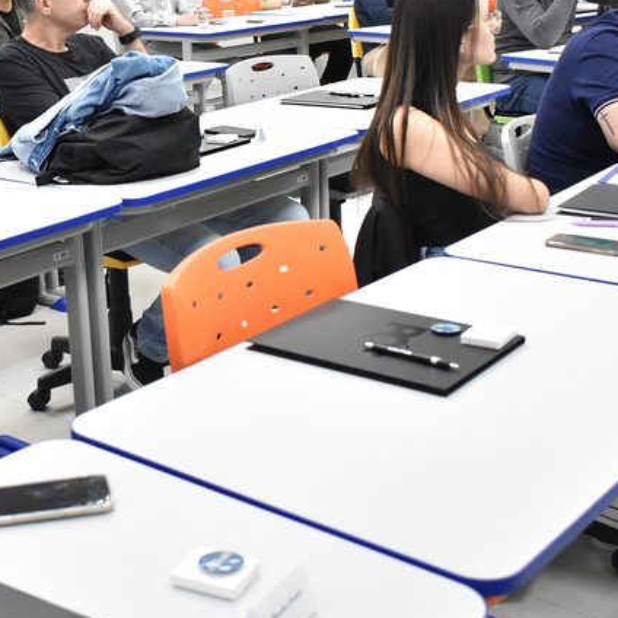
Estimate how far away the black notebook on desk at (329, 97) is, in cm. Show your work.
Edge pixels: (283, 98), (376, 104)
Real size ≈ 32.6 cm
Apparent size = √((376 - 283)² + (104 - 98)²) = 93 px
Focal length ≈ 1070 px
Distance = focal length × real size / apparent size = 1070 × 32.6 / 93 = 375.1 cm
